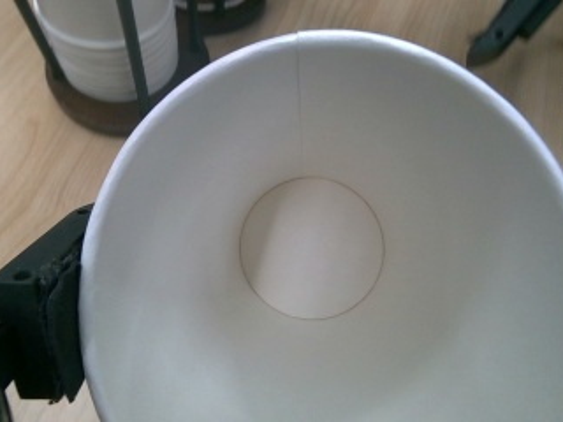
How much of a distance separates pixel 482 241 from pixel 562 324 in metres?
0.019

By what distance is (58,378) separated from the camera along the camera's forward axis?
62 mm

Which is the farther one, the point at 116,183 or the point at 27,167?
the point at 27,167

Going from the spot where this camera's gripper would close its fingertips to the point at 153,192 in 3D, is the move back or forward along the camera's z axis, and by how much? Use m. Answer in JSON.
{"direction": "back", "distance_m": 0.037}

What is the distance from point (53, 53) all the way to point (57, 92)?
0.025 meters

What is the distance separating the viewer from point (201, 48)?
26.4 cm

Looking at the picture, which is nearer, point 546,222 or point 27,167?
point 546,222

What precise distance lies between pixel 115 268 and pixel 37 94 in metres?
0.233

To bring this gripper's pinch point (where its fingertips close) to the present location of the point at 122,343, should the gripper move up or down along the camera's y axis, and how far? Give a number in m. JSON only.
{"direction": "down", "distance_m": 0.018}

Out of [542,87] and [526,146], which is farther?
[542,87]

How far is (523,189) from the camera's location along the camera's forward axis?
70 millimetres

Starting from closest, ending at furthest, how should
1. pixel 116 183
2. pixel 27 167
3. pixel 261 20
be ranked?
pixel 116 183 < pixel 27 167 < pixel 261 20

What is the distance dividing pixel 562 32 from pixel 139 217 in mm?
425

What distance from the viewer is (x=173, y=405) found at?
0.249 ft

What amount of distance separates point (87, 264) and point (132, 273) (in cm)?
1.1

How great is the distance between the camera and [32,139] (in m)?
0.229

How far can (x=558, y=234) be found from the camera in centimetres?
6.7

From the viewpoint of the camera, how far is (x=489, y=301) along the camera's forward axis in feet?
0.259

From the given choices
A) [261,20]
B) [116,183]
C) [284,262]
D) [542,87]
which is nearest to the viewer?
[116,183]

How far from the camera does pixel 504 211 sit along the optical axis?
74mm

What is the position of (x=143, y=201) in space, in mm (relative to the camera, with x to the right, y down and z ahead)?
(-28, -2, 74)

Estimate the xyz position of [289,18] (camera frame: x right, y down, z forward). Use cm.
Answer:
(0.6, -15.5, 30.7)

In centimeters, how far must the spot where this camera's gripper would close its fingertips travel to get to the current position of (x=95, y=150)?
17.5

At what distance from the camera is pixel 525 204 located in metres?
0.071

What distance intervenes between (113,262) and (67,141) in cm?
20.0

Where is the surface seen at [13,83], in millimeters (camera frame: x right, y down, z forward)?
(-179, -85, 242)

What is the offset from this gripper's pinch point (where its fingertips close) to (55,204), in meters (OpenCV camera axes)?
(-0.135, -0.011, 0.102)
